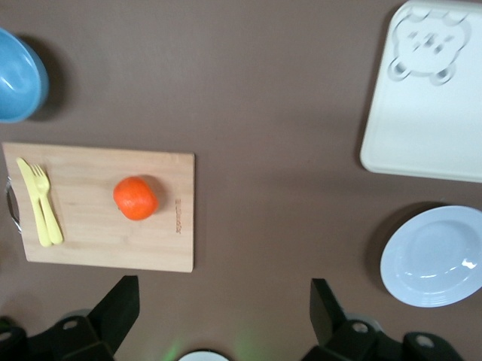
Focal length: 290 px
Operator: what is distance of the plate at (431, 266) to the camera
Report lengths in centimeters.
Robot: 57.6 cm
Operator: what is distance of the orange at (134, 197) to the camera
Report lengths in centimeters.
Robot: 45.7 cm
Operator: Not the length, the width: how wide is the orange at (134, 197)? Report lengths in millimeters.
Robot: 55 mm
